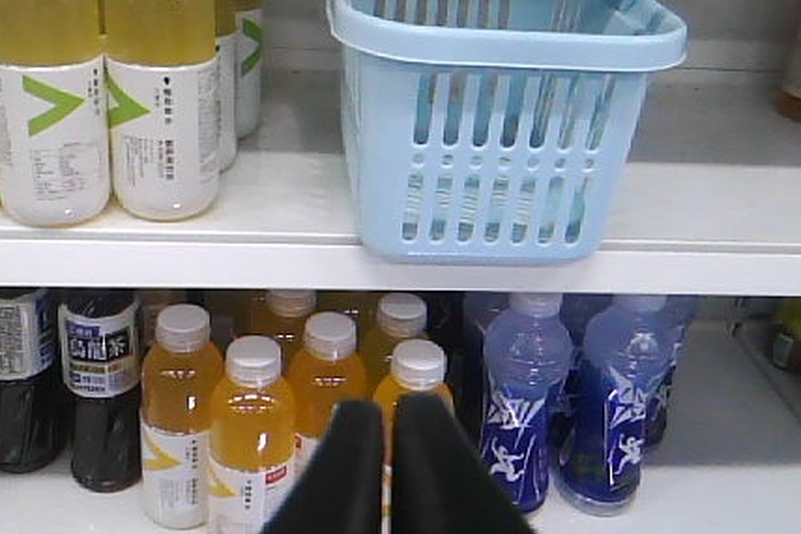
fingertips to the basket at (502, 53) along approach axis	37.1 centimetres
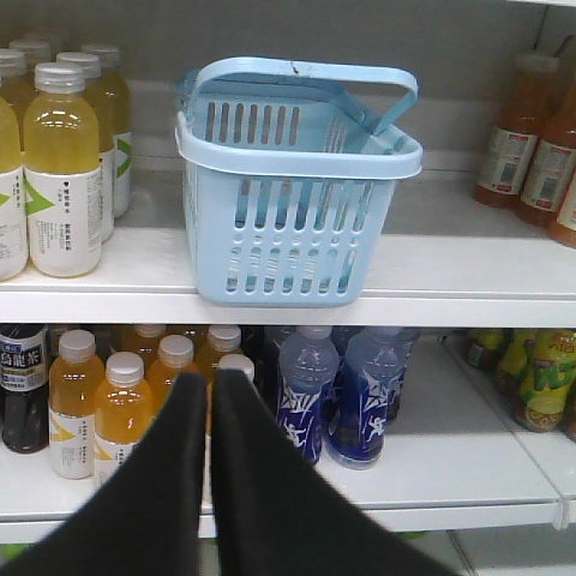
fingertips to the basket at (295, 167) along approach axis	33.4 centimetres
